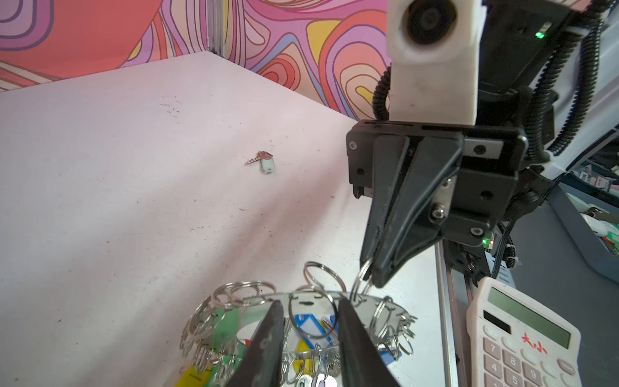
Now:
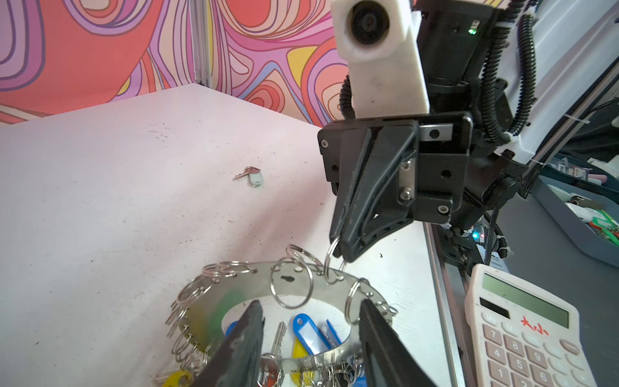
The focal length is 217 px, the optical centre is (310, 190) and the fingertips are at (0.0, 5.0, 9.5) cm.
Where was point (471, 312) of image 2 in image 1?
[473, 324]
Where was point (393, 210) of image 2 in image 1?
[423, 227]
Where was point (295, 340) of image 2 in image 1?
[299, 336]
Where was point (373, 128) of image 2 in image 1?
[413, 137]
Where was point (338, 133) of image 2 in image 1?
[371, 138]
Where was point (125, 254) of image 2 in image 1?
[139, 237]
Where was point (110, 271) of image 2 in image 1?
[125, 253]
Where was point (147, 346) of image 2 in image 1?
[161, 331]
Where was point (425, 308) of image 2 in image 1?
[427, 314]
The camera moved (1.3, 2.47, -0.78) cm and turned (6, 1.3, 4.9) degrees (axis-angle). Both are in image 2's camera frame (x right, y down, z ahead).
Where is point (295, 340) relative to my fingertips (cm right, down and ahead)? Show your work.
Match in image 1: (299, 336)
Lens distortion: small
Corrected for the turn = (299, 336) rotated by (-6, -1.3, -4.9) degrees = (308, 372)
Parallax in y = 372 - 340 = 32 px
Pixels from centre = 372 - 190 = 182 px
Depth = (focal length * move down - pixels from centre * move ahead) / parallax = (217 * 2.47 - 182 * (-0.78)) / 32 = (535.99 - (-141.96)) / 32 = 677.95 / 32 = 21.2 cm
Right of the camera ~ -1.5 cm
Down from the camera ~ 13.8 cm
From the fingertips = (right, down, depth) - fingertips = (-1.5, 13.8, 21.2) - (0.0, 5.0, 9.5) = (-1.5, 8.8, 11.7) cm
Is that point where the fingertips would close? no
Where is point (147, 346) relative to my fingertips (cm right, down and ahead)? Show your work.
Match in image 1: (161, 331)
Lens distortion: small
Corrected for the turn = (161, 331) rotated by (-6, -1.3, -4.9) degrees = (156, 383)
Parallax in y = 383 - 346 = 37 px
Pixels from centre = 383 - 190 = 193 px
Depth = (focal length * move down - pixels from centre * move ahead) / parallax = (217 * 2.47 - 193 * (-0.78)) / 37 = (535.99 - (-150.54)) / 37 = 686.53 / 37 = 18.6 cm
Right of the camera ~ -14.0 cm
Down from the camera ~ 12.6 cm
From the fingertips = (right, down, depth) - fingertips = (-14.0, 12.6, 18.6) - (0.0, 5.0, 9.5) = (-14.0, 7.6, 9.1) cm
Is that point where the fingertips would close? no
